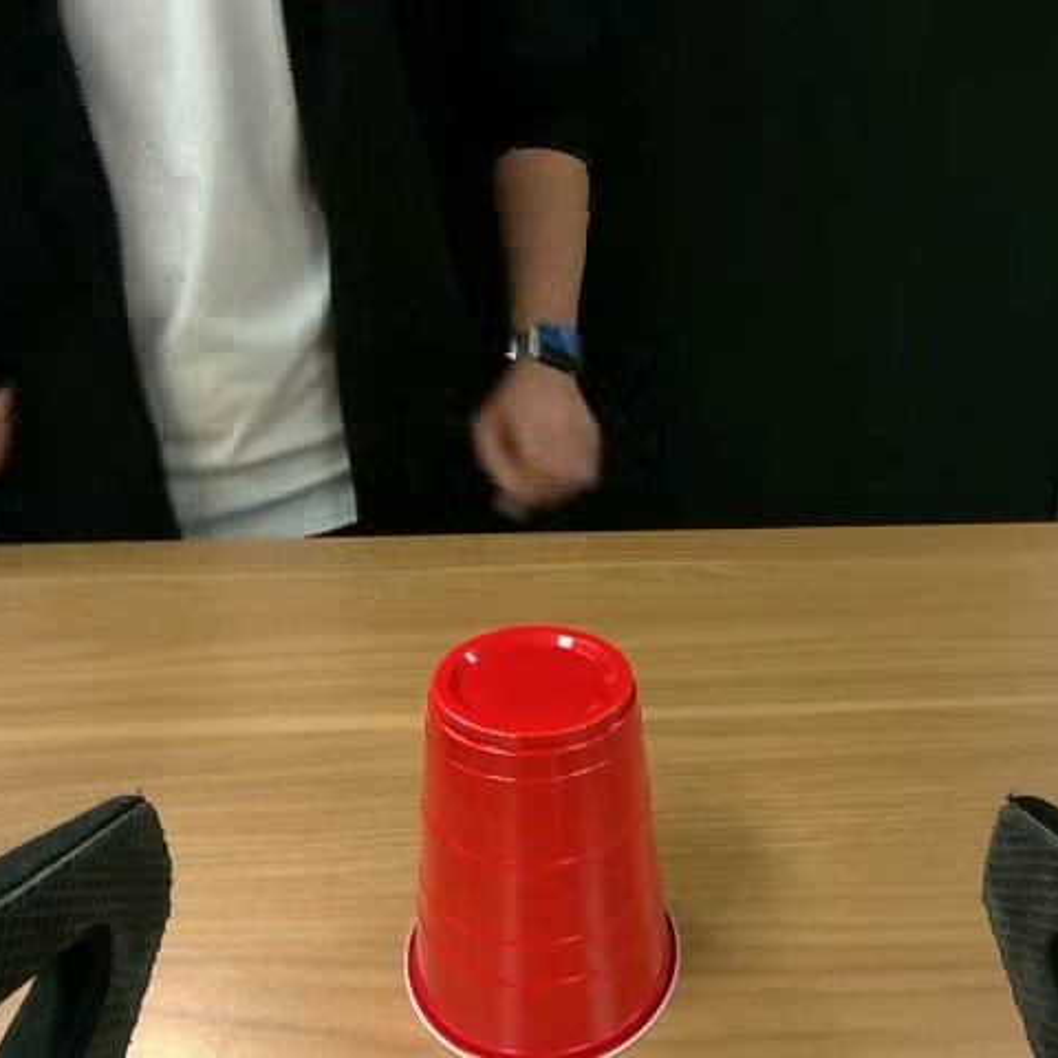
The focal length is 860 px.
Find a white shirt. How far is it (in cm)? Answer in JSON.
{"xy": [186, 78], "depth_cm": 54.2}
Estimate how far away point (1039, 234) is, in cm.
77.7
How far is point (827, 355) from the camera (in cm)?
79.5
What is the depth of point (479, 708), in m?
0.25
